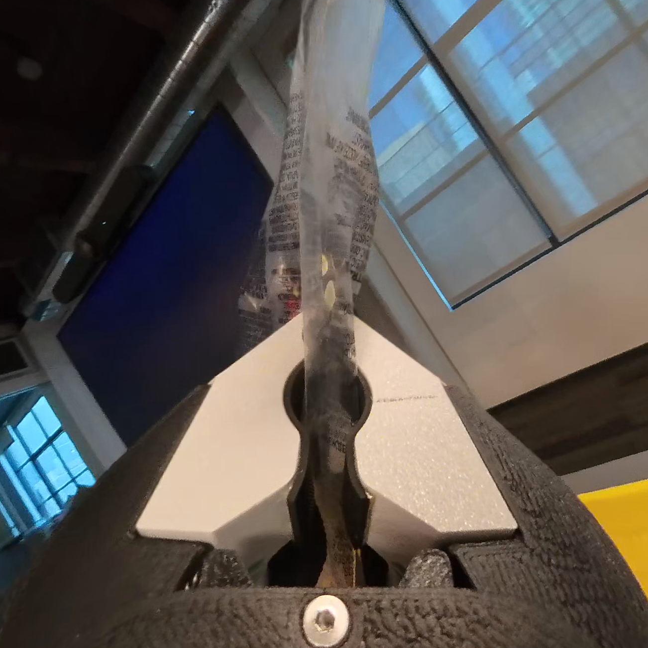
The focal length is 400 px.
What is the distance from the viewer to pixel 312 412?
0.10 meters

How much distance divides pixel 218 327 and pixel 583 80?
2275 mm

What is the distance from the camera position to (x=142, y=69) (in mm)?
2994

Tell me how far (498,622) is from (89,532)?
6.2 cm

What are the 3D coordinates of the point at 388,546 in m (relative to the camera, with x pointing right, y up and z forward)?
(0.012, -0.040, 0.069)

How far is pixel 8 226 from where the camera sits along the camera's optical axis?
3.46 m

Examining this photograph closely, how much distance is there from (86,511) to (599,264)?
267.6cm

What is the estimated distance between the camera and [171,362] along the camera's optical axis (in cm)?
183.8

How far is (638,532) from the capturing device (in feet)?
0.71

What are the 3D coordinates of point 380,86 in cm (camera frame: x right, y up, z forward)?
(36.7, 151.2, 266.2)

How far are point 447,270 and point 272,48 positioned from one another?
191.8 cm

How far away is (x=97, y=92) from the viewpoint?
2952mm

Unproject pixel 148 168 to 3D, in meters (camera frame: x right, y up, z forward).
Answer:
(-0.672, 0.587, 1.580)

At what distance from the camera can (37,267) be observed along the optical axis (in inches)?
127.29

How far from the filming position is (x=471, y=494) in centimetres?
6.8

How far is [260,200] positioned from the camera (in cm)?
140.3
